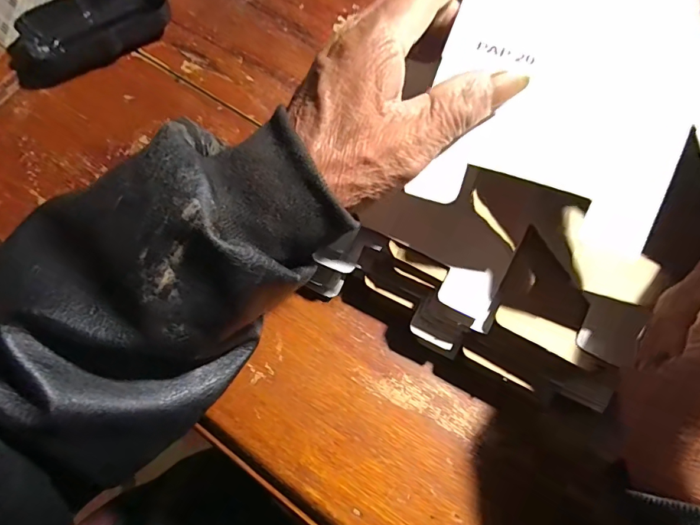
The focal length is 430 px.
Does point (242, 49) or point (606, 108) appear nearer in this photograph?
point (606, 108)

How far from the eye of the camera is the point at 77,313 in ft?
0.626

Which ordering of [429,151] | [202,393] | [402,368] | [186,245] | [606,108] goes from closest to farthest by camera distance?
[186,245]
[429,151]
[606,108]
[202,393]
[402,368]

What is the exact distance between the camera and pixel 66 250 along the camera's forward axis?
0.200m

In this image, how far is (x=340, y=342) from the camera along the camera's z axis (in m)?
0.273

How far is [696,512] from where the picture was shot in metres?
0.162

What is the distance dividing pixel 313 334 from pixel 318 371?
0.024 meters

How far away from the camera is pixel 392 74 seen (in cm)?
18.8

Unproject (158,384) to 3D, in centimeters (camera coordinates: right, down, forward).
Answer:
(-10.6, 6.8, 22.4)

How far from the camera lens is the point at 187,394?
9.05 inches

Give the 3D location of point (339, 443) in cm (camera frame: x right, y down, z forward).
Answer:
(-0.7, 11.1, 25.0)

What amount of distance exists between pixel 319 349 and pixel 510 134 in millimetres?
160

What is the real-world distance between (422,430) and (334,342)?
0.076 m

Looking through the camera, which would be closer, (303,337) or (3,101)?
(303,337)

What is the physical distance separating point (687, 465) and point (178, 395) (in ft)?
0.761

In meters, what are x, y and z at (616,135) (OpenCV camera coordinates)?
(0.119, -0.055, 0.209)

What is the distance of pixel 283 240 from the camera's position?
0.188 metres

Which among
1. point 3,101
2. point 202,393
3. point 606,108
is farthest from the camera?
point 3,101

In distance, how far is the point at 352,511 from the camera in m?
0.237

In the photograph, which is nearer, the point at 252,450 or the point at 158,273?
the point at 158,273

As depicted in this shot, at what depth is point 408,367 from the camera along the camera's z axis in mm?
270

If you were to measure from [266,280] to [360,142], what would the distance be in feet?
0.230

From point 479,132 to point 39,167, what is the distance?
0.303 m
